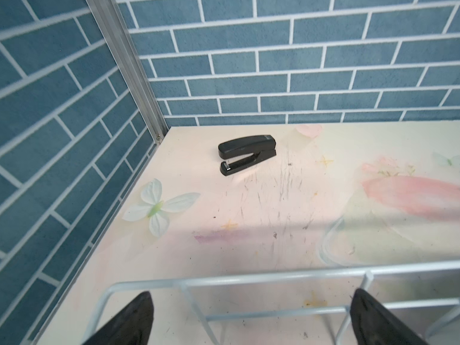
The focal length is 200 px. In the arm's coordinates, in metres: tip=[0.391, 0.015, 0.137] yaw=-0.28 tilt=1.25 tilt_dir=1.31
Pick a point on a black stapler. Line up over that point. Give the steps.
Black stapler: at (247, 154)
Going straight down, the gripper lands: below the image
Gap right in the image ~ -0.010 m
Gap up in the image ~ 0.258 m
Image right, in the arm's axes = (cos(yaw), sin(yaw)) = (cos(-0.28), sin(-0.28)) = (0.961, -0.276)
Image up, in the arm's axes = (-sin(yaw), cos(yaw)) = (0.276, 0.961)
Move = gap right * image right + gap up * image up = -0.010 * (0.961, -0.276) + 0.258 * (0.276, 0.961) = (0.062, 0.251) m
Goal = tip + move = (0.391, 0.015) + (0.062, 0.251) = (0.453, 0.266) m
Length of the move = sqrt(0.062**2 + 0.251**2) = 0.259 m
Lined up already (within 0.02 m)? 0.259 >= 0.02, so no
